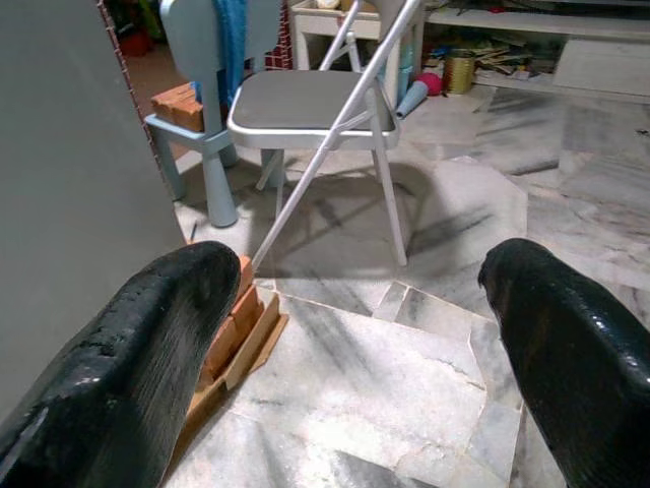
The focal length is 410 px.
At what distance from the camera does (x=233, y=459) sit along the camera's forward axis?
2.469 ft

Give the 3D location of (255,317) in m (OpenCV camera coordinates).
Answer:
(-0.154, 0.172, 0.929)

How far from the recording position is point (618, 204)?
51.07 inches

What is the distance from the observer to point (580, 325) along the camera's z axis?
0.219 ft

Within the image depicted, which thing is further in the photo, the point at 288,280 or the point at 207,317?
the point at 288,280

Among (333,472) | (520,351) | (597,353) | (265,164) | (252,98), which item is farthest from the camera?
(265,164)

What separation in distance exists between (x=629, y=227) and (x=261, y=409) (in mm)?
1186

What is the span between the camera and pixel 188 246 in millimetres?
87

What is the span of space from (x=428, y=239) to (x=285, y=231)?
0.415 meters

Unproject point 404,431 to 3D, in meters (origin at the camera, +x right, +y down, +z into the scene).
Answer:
(0.157, 0.366, 0.786)

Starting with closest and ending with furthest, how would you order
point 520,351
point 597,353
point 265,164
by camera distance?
point 597,353
point 520,351
point 265,164

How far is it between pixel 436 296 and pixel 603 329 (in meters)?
0.992

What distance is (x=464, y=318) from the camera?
0.970m

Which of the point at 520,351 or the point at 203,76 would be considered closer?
the point at 520,351

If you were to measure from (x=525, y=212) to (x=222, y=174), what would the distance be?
3.051 feet

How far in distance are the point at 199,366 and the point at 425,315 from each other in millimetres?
943

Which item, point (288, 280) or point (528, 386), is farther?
point (288, 280)

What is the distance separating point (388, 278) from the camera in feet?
3.493

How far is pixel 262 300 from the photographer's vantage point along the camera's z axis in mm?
1018

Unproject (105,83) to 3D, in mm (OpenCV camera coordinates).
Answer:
(-296, -214, 550)

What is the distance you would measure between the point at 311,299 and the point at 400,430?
367mm

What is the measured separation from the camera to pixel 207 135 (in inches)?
42.42

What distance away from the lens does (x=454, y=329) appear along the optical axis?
0.947 meters
